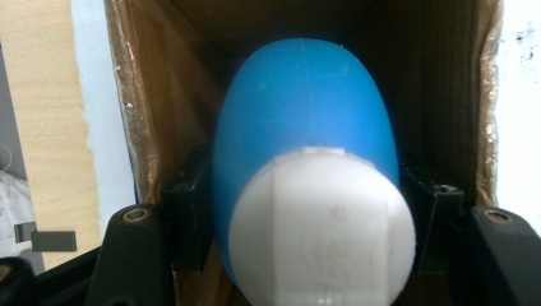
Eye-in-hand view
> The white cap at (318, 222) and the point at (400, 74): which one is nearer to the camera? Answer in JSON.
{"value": "white cap at (318, 222)"}
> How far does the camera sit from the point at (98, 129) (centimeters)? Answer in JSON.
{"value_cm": 25.0}
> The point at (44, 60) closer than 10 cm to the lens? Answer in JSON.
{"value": false}
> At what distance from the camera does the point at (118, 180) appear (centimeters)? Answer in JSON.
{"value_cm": 25.5}
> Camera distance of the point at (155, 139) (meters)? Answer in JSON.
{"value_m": 0.081}
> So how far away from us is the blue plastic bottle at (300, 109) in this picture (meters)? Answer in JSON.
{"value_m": 0.068}
